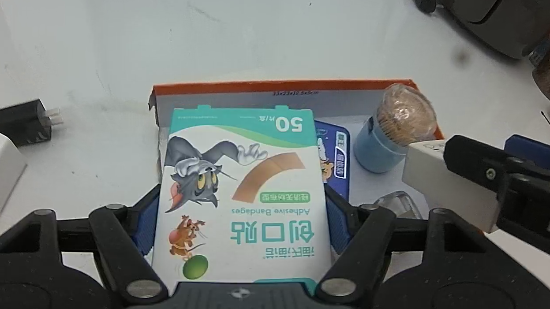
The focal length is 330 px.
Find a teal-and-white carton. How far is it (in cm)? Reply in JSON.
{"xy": [243, 199], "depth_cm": 12.1}
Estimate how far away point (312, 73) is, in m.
0.318
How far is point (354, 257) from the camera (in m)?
0.071
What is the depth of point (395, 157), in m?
0.232
